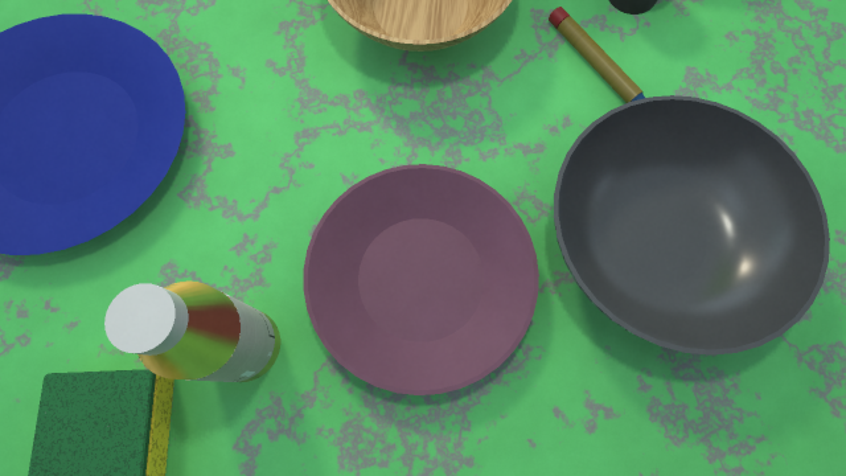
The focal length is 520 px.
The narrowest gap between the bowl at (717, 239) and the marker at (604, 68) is 23 mm.
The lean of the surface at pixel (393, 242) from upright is 90°.
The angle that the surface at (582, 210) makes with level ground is 37°.
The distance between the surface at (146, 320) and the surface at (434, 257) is 193 mm.
